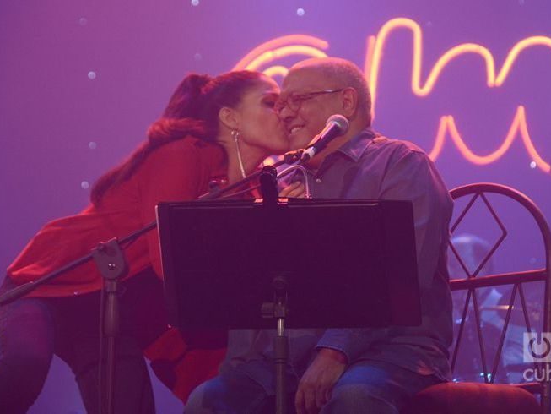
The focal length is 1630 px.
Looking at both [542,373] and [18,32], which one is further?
[18,32]

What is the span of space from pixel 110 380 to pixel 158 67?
6.89m

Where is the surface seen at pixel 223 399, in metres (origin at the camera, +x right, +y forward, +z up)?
(-0.13, 3.99, -0.47)

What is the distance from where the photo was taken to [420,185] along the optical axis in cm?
413

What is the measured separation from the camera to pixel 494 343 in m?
10.8

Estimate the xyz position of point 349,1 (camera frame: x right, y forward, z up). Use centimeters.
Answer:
(51, 1112, 140)

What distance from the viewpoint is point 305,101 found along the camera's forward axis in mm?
4800

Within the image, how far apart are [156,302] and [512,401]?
5.82 feet

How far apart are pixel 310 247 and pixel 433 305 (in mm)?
742

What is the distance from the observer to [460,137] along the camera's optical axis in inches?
430

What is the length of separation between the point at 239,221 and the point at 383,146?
1.08 m

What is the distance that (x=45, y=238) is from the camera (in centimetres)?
535

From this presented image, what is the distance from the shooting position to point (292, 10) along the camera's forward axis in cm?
1104

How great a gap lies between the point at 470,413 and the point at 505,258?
7480 millimetres

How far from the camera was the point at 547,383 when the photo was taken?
4212 mm

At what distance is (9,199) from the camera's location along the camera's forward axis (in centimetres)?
1034

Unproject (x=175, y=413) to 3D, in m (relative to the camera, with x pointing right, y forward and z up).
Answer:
(-0.63, 10.22, -1.29)

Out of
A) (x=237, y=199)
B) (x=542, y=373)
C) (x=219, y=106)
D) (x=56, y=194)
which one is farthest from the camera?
(x=56, y=194)

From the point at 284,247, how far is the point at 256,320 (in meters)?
0.21

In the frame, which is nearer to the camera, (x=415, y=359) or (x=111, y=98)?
(x=415, y=359)

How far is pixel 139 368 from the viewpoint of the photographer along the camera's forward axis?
509cm

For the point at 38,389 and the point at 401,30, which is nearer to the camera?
the point at 38,389

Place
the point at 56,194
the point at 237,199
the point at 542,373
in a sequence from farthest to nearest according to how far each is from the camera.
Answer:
1. the point at 56,194
2. the point at 542,373
3. the point at 237,199
